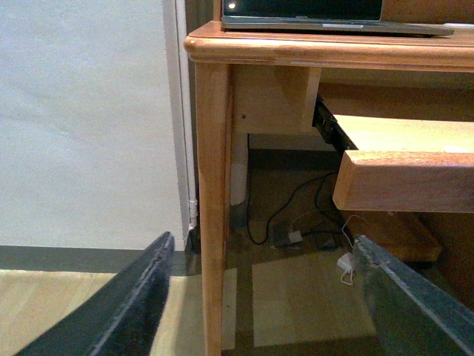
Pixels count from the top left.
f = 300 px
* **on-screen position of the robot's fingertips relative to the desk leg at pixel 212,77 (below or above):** below
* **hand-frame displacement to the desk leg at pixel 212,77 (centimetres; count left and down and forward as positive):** +3.6, -0.3, +28.3
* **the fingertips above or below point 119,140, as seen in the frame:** below
